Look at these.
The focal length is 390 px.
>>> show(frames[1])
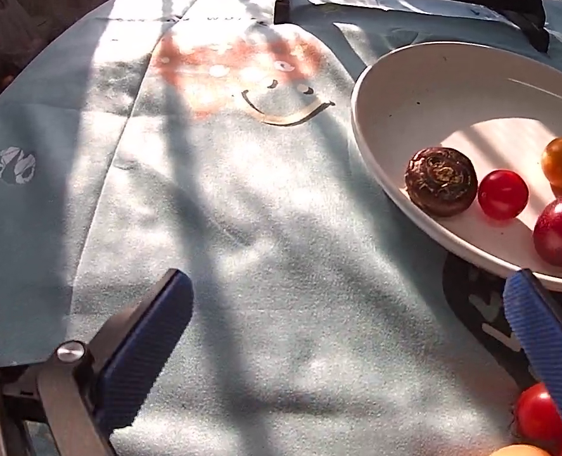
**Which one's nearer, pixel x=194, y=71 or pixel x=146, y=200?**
pixel x=146, y=200

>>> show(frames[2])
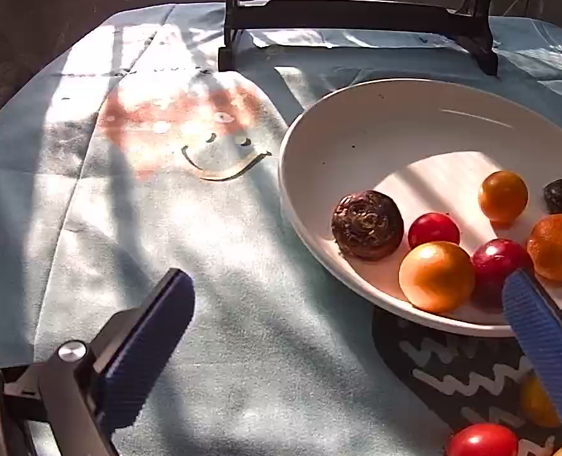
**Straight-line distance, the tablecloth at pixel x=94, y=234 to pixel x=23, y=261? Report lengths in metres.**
0.059 meters

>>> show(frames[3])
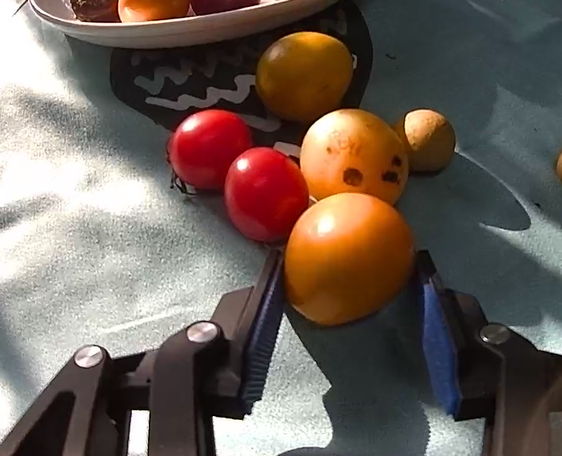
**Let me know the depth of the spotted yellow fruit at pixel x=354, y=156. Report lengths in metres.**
0.122 meters

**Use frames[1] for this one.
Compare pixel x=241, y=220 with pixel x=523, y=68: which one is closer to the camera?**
pixel x=241, y=220

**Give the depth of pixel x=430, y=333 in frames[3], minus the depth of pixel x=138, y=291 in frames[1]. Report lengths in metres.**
-0.095 meters

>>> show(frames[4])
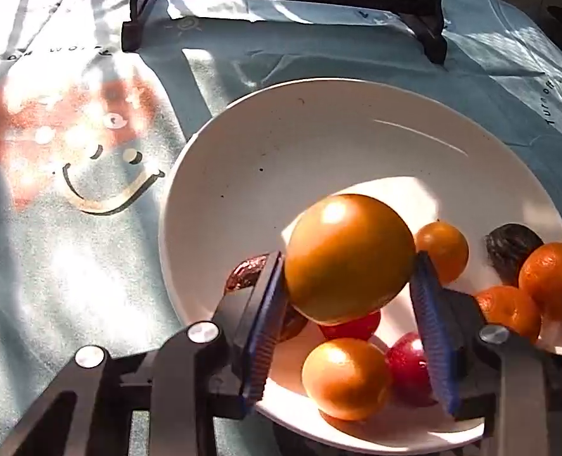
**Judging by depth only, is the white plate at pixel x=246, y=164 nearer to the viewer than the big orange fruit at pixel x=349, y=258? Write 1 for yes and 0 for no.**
0

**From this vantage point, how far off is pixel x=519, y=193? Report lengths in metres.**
0.250 meters

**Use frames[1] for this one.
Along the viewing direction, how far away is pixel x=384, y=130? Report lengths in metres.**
0.253 meters

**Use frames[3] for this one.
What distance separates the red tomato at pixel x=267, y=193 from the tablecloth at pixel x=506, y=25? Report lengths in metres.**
0.213 meters

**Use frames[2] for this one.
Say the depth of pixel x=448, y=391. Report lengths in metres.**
0.175 meters

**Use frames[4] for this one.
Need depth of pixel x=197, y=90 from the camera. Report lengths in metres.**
0.294 meters

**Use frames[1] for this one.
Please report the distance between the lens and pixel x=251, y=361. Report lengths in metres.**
0.170 meters

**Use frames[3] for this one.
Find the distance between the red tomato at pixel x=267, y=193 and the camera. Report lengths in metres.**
0.125 meters

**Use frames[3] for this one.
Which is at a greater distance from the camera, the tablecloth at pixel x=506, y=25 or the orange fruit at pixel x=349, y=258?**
the tablecloth

